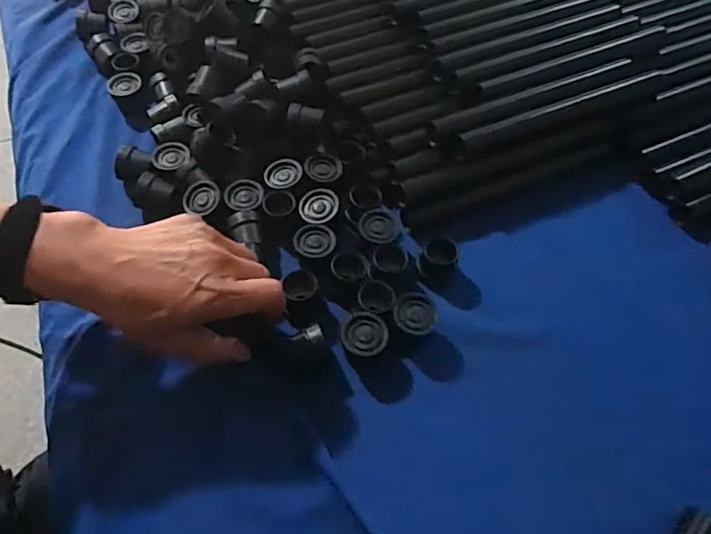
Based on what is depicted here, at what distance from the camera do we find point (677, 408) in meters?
0.435

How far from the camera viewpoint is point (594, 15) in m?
0.607

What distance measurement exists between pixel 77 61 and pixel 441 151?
44.8cm

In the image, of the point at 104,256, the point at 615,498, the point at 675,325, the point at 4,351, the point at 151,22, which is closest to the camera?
the point at 104,256

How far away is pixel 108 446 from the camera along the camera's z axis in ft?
1.311

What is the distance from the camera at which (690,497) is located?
1.287 feet

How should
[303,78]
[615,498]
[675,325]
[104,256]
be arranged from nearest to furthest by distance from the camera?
[104,256], [615,498], [675,325], [303,78]

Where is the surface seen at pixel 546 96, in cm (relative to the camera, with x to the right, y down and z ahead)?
(18.3, -16.4, 53.0)

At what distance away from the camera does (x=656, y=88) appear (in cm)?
55.5

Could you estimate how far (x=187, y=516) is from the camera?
1.229ft

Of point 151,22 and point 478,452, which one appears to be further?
point 151,22

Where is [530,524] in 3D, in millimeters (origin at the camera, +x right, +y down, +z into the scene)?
(113, 167, 373)

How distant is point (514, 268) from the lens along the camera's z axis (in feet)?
1.620

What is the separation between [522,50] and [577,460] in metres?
0.396

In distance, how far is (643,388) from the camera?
1.444ft

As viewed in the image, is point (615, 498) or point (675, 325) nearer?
point (615, 498)

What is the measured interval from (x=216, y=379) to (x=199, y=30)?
375 millimetres

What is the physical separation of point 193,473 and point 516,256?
0.324 meters

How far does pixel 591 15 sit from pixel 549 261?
0.308 meters

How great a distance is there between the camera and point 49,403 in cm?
41.3

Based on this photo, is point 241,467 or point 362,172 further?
point 362,172

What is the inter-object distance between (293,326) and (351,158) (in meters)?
0.176

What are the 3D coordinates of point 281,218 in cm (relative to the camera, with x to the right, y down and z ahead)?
(-6.6, -4.3, 47.8)
